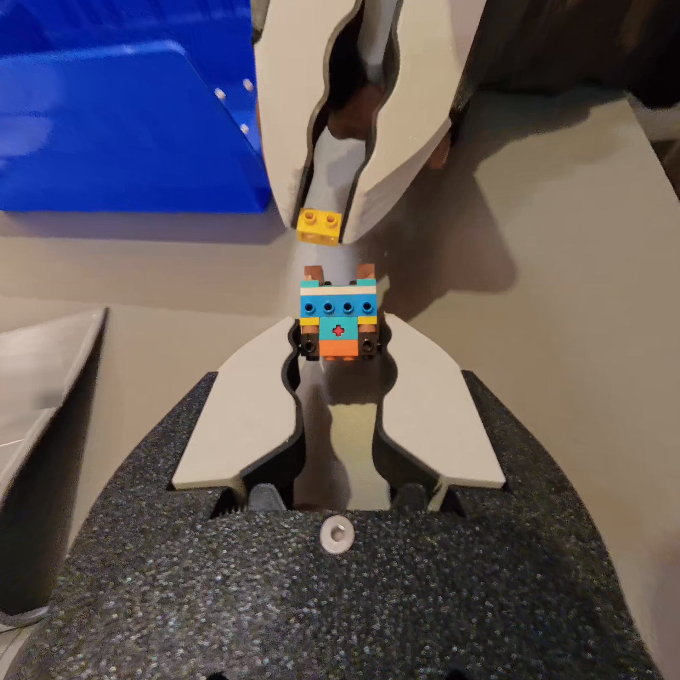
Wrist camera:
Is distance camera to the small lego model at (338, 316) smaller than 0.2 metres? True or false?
true

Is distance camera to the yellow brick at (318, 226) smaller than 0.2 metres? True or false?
true

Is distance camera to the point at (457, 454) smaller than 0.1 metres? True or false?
true

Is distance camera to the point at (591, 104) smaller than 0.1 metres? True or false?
false

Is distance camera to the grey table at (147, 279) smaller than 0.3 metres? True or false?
true

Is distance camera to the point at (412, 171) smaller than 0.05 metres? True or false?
false

